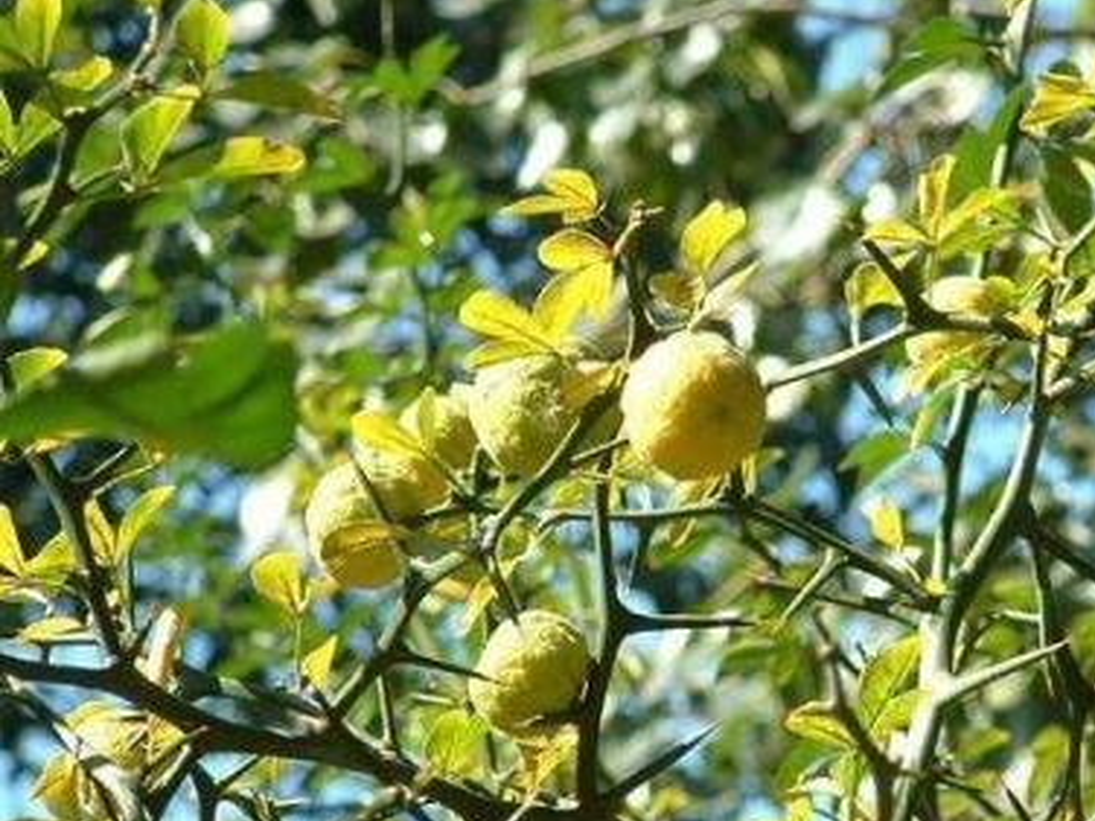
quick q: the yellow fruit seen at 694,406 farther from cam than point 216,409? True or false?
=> True
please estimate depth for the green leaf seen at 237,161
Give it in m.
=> 1.283 m
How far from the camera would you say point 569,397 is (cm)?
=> 121.4 cm
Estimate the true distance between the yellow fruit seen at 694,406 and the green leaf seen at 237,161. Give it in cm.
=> 20.1 cm
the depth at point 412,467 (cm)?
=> 127.5 cm
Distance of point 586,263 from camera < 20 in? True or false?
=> False
